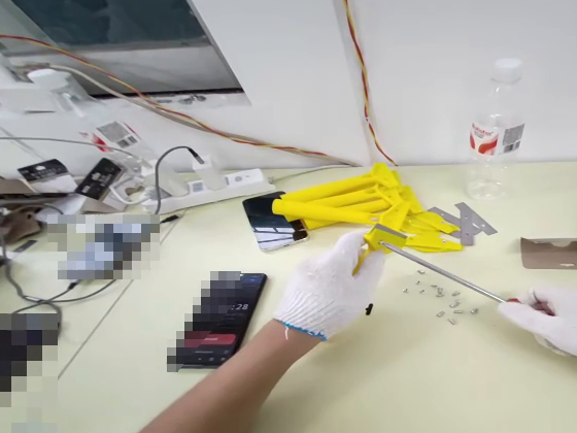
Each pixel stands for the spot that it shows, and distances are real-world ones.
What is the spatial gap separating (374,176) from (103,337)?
46.9 cm

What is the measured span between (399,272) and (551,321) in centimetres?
21.4

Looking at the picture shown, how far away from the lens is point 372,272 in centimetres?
32.9

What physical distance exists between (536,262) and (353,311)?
0.266 meters

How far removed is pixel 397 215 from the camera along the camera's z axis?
0.487 m

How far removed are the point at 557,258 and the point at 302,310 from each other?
0.341 meters

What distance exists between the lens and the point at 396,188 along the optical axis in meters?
0.528

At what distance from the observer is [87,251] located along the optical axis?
639 mm

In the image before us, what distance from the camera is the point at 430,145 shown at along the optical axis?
60.4cm

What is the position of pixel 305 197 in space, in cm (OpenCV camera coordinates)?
(2.8, -3.8, 54.5)

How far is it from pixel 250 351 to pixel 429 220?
33.6 centimetres

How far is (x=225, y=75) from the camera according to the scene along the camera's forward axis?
74.1cm

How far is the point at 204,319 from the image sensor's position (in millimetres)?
429

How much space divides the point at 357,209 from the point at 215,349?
308 mm

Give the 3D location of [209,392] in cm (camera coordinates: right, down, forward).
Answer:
(-6.8, 19.2, 28.1)

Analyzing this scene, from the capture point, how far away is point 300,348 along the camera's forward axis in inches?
11.28

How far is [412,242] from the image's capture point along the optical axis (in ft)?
1.461

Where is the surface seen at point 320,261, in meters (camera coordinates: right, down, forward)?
(0.027, 0.054, 0.316)
